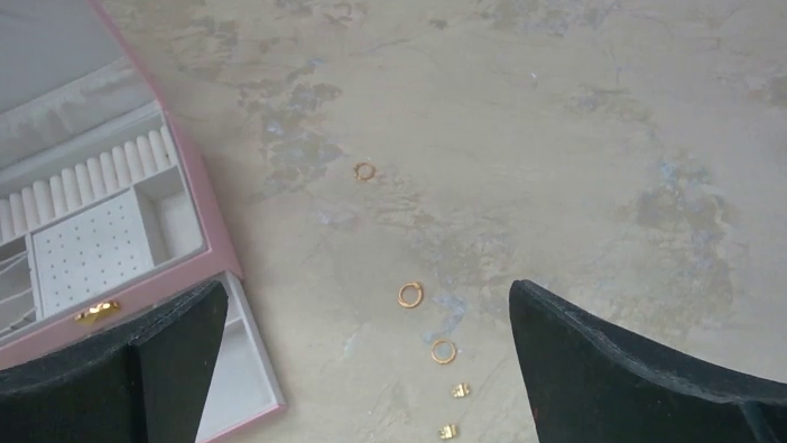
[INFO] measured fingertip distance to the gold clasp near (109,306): 347mm
